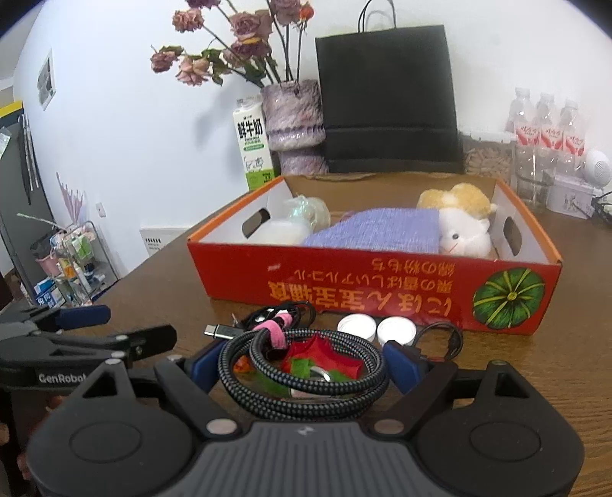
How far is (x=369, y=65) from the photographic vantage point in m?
0.40

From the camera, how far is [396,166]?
0.49 m

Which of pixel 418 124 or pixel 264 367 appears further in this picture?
pixel 418 124

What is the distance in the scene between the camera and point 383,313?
22.4 centimetres

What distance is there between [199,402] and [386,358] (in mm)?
86

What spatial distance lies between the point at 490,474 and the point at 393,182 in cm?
39.1

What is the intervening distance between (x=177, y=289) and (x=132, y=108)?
0.95m

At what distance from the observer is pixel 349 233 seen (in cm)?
28.1

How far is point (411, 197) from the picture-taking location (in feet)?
1.24

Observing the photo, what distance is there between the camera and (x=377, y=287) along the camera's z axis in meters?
0.21

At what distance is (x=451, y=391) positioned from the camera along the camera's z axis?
78 millimetres

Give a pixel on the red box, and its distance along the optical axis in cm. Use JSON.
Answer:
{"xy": [375, 283], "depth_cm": 20.8}

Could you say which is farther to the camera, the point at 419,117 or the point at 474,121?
the point at 474,121

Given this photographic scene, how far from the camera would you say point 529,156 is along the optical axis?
366 millimetres

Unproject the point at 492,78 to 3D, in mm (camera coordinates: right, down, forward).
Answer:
(384, -408, 384)

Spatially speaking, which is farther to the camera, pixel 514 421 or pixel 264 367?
pixel 264 367

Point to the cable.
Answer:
(306, 367)

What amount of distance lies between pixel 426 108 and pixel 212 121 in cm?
60.4

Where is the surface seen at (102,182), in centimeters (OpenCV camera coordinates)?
(-104.6, -47.8, 112.5)
